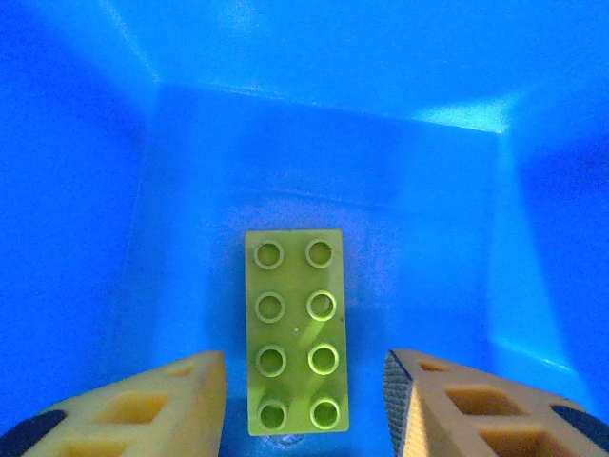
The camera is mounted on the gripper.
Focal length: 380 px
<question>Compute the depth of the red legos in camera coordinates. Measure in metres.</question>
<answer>Red legos not visible</answer>
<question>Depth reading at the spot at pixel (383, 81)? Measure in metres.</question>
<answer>0.114</answer>
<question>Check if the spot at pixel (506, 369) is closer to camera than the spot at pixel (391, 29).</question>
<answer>No</answer>
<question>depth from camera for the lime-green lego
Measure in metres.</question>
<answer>0.114</answer>
